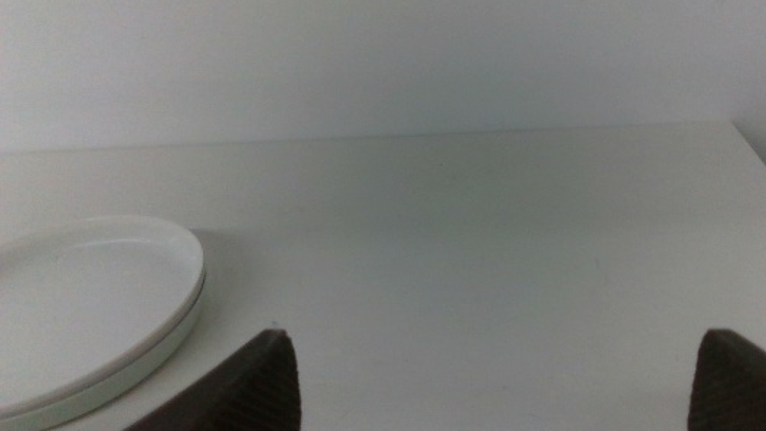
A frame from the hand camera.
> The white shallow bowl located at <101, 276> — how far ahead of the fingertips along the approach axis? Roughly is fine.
Around 301 millimetres.
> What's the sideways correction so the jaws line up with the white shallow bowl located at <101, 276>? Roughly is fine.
253 millimetres left.
